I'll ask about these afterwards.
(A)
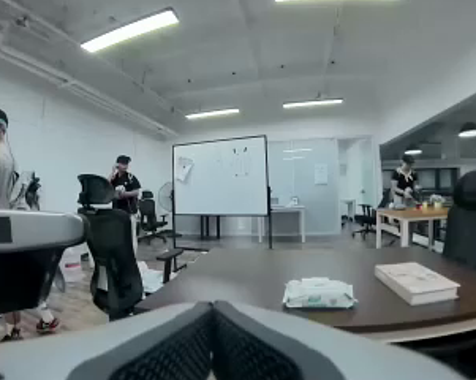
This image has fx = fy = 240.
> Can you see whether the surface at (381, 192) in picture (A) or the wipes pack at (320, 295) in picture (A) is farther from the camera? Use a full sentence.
Of the two, the surface at (381, 192) in picture (A) and the wipes pack at (320, 295) in picture (A), the farther is the surface at (381, 192) in picture (A).
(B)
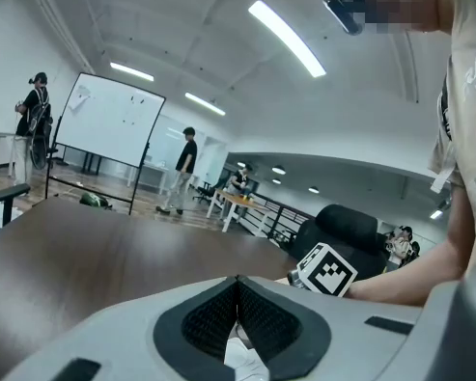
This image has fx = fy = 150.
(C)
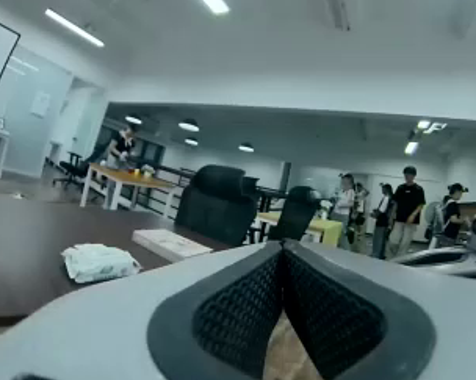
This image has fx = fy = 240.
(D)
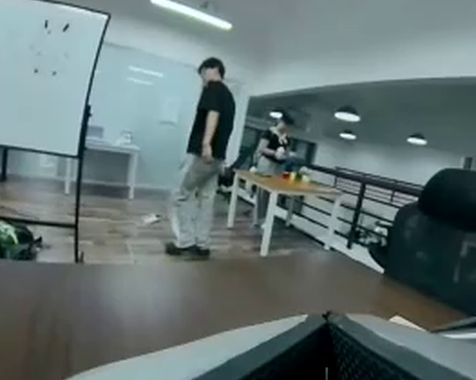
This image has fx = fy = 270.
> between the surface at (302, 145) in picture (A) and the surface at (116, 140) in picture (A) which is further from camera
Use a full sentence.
Between the surface at (302, 145) in picture (A) and the surface at (116, 140) in picture (A), the one lying at greater depth is the surface at (302, 145) in picture (A).
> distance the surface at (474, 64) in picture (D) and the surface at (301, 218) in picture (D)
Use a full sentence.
The surface at (301, 218) in picture (D) lies at a distance from the surface at (474, 64) in picture (D) of about 2.93 m.
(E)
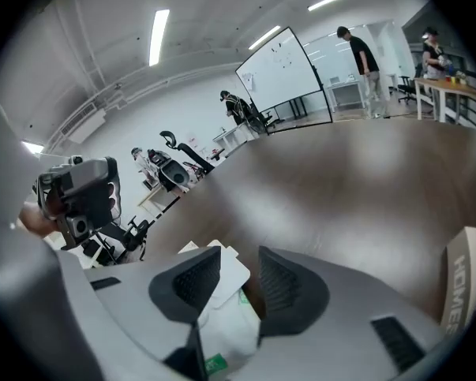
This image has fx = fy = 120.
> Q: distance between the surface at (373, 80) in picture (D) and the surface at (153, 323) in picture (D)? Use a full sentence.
The distance from the surface at (373, 80) in picture (D) to the surface at (153, 323) in picture (D) is 3.18 m.
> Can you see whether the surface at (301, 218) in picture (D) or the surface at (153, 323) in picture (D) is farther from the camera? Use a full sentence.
Measured from the camera, the farther of the surface at (301, 218) in picture (D) and the surface at (153, 323) in picture (D) is the surface at (301, 218) in picture (D).
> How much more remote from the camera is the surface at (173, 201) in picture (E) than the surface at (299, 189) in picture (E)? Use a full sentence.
Behind the surface at (299, 189) in picture (E), at a greater camera distance, sits the surface at (173, 201) in picture (E), by 2.82 m.
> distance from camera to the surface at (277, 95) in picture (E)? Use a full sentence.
The depth of the surface at (277, 95) in picture (E) is 1.46 m.
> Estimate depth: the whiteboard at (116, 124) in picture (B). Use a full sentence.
The camera's distance to the whiteboard at (116, 124) in picture (B) comes out to 1.29 m.
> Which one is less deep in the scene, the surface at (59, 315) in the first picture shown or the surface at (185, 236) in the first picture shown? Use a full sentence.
In the depth comparison of the surface at (59, 315) in the first picture shown and the surface at (185, 236) in the first picture shown, the closer one is the surface at (59, 315) in the first picture shown.
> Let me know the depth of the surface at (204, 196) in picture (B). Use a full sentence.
The surface at (204, 196) in picture (B) has a depth from the camera of 5.00 m.
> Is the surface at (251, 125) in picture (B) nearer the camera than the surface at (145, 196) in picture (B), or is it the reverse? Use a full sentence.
In the depth comparison of the surface at (251, 125) in picture (B) and the surface at (145, 196) in picture (B), the closer one is the surface at (145, 196) in picture (B).
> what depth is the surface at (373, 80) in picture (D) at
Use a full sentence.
Along the camera's viewing axis, the surface at (373, 80) in picture (D) is 2.72 m out.
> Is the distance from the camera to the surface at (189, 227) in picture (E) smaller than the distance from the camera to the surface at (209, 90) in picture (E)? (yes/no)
yes
